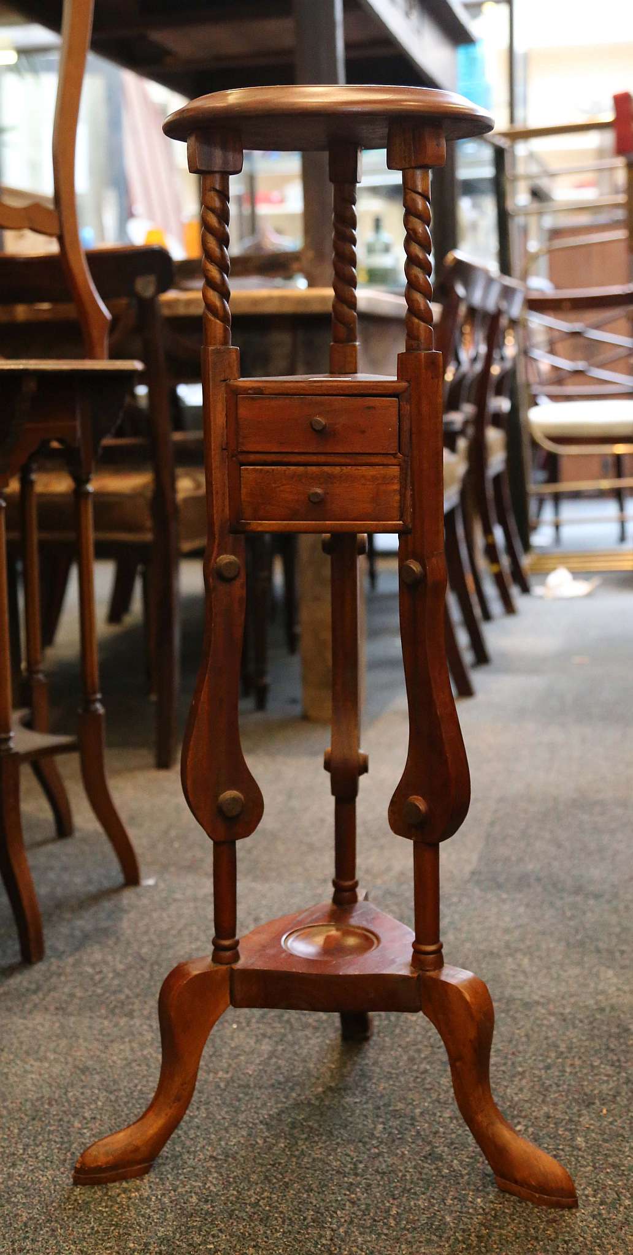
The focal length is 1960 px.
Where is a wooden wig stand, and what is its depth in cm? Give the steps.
Position in the image: (338, 493)
Edge pixels: (323, 87), (346, 1035)
Span in pixels = sqrt((346 - 323)^2 + (1035 - 87)^2) = 948 px
Physical span: about 76.9 cm
Distance from the camera = focal length * physical span / span in pixels = 1960 * 76.9 / 948 = 159.0 cm
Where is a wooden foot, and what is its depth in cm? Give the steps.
Position in the image: (475, 1093)
Edge pixels: (435, 973), (543, 1206)
Span in pixels = sqrt((543 - 435)^2 + (1206 - 973)^2) = 257 px
Physical span: about 20.9 cm
Distance from the camera = focal length * physical span / span in pixels = 1960 * 20.9 / 257 = 159.4 cm
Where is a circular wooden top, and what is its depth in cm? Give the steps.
Position in the image: (324, 114)
Edge pixels: (166, 119), (487, 114)
Span in pixels = sqrt((487 - 166)^2 + (119 - 114)^2) = 321 px
Physical span: about 24.9 cm
Distance from the camera = focal length * physical span / span in pixels = 1960 * 24.9 / 321 = 152.0 cm
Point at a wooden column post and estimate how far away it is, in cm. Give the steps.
Position in the image: (425, 568)
Edge pixels: (412, 129), (431, 970)
Span in pixels = sqrt((431 - 412)^2 + (970 - 129)^2) = 841 px
Physical span: about 67.8 cm
Distance from the camera = focal length * physical span / span in pixels = 1960 * 67.8 / 841 = 158.0 cm
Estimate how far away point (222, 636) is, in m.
1.60
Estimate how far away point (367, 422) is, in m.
1.54
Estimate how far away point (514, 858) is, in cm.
235.5
